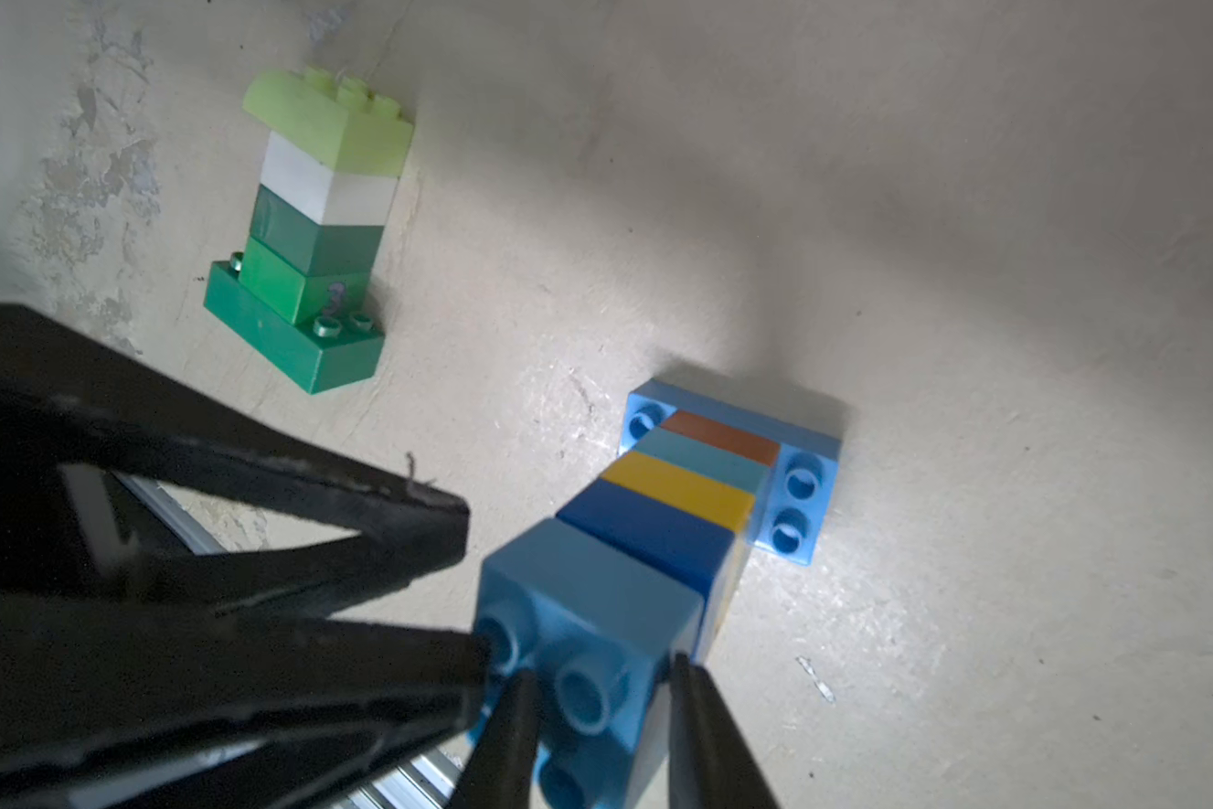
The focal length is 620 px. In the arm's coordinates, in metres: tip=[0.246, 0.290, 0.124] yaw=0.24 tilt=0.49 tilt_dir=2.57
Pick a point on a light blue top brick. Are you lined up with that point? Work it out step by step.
Light blue top brick: pixel (595, 610)
Spot straight below the gripper: (611, 715)
Offset right in the picture: about -0.001 m
Offset up in the picture: about 0.018 m
Picture right, in the arm's axes = (cos(yaw), sin(yaw)) = (cos(0.24), sin(0.24)) = (0.971, 0.238)
Picture up, in the arm's axes = (-sin(yaw), cos(yaw)) = (-0.238, 0.971)
Move = offset right * picture right + offset up * picture up = -0.001 * (0.971, 0.238) + 0.018 * (-0.238, 0.971) = (-0.005, 0.017) m
Goal = tip + move = (0.246, 0.290) + (-0.005, 0.017) = (0.241, 0.307) m
Distance to move = sqrt((-0.005)^2 + 0.017^2) = 0.018 m
Lined up (within 0.02 m)? 0.018 < 0.02, so yes
